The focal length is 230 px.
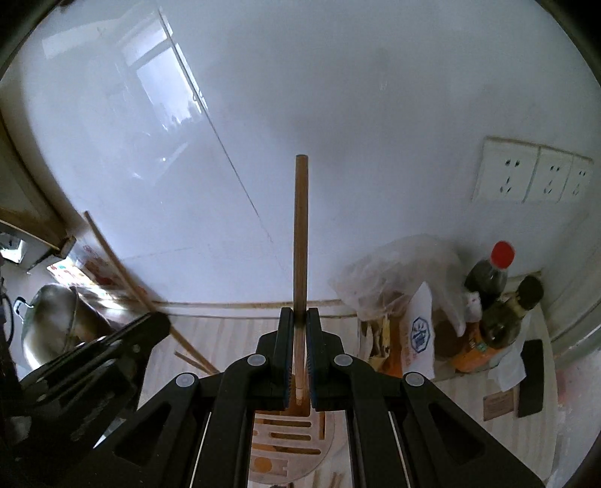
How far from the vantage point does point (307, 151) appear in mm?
191

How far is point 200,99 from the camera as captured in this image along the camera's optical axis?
151 mm

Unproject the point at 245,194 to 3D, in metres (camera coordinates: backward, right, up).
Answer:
(-0.237, -0.058, 0.064)

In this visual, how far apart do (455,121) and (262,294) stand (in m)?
0.388

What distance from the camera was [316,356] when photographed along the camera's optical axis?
0.076 metres

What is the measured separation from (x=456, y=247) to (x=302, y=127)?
0.253 metres

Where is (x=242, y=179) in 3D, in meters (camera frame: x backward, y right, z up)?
(-0.220, -0.057, 0.076)

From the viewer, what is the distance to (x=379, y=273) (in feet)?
0.973

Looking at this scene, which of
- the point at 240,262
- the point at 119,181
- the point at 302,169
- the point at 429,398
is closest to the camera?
the point at 429,398

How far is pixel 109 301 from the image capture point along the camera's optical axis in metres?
0.620

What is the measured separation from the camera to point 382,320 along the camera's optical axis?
27.4 centimetres

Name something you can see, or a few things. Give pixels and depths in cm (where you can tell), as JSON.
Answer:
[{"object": "holder", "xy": [289, 447], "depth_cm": 15.8}, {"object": "loose chopstick", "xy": [189, 360]}, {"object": "steel pot", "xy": [49, 327]}, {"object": "plastic bag", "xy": [394, 278], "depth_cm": 28.7}]

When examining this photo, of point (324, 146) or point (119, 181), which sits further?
point (119, 181)

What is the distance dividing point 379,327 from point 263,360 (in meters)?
0.239

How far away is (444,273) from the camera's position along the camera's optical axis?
0.275 meters

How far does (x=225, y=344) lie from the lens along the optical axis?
0.461m

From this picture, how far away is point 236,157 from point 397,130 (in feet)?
0.486

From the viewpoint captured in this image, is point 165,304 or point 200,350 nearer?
point 200,350
